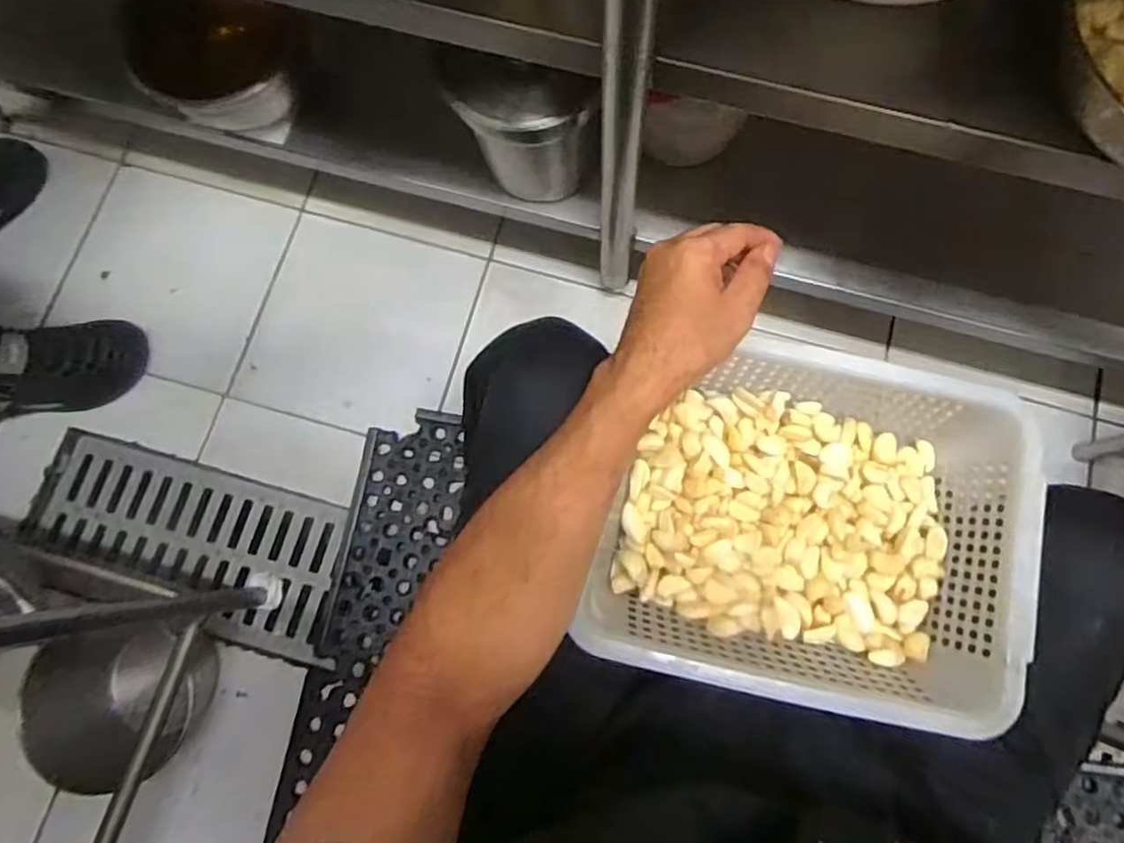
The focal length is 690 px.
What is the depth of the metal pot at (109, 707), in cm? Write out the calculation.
Edges: (18, 696), (214, 696)
True size ≈ 22.8 cm
Apparent size = 214 - 18 = 196 px
Distance from the camera = focal length × true size / apparent size = 690 × 22.8 / 196 = 80.3 cm
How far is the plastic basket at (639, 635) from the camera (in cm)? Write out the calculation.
Edges: (614, 498), (1038, 593)
True size ≈ 32.5 cm
Apparent size = √((1038 - 614)² + (593 - 498)²) = 435 px
Distance from the camera = focal length × true size / apparent size = 690 × 32.5 / 435 = 51.6 cm
